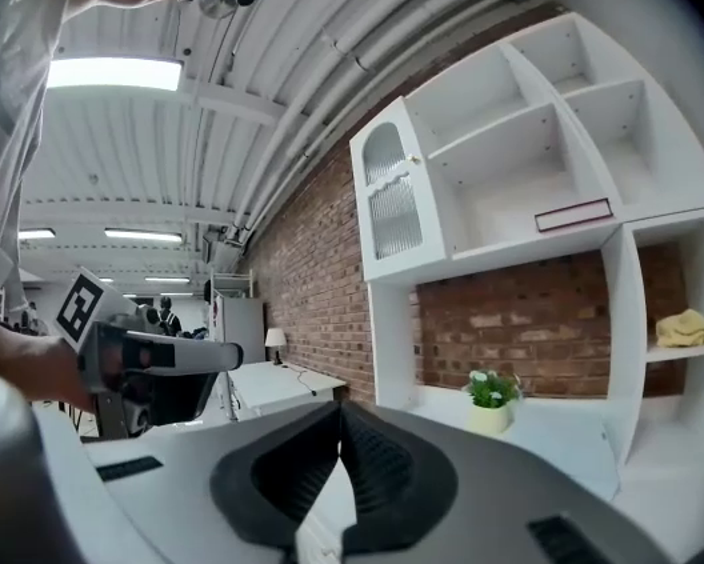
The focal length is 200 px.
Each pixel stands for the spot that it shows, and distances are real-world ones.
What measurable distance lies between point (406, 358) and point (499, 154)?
777mm

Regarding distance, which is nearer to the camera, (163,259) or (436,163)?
(436,163)

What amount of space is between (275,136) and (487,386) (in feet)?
6.25

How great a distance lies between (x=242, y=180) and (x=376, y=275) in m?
2.46

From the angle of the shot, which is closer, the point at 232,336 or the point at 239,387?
the point at 239,387

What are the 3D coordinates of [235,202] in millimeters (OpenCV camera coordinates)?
(-1673, -1200, 2603)

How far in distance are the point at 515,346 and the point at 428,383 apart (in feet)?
1.30

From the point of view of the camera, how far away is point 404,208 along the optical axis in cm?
60.2

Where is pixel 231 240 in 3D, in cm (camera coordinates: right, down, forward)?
(-196.0, -71.4, 297.7)

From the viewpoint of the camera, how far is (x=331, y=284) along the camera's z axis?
1406 mm

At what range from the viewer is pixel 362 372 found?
111.0 centimetres

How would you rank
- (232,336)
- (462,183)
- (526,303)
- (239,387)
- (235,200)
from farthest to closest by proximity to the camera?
(235,200) → (232,336) → (239,387) → (462,183) → (526,303)

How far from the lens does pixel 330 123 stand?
132.0 cm

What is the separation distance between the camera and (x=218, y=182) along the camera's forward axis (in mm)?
2136

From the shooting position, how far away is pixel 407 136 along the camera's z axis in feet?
1.93

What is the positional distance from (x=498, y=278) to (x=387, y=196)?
480mm

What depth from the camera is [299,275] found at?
179.7 cm

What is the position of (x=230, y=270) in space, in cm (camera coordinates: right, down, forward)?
(-287.7, -33.3, 431.3)

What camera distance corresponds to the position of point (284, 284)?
2.06 metres

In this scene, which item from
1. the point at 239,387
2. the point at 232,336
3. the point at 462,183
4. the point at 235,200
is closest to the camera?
the point at 462,183

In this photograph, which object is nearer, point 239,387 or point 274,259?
point 239,387

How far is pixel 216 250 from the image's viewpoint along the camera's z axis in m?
3.32

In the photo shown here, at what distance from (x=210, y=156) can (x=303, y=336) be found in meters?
2.15
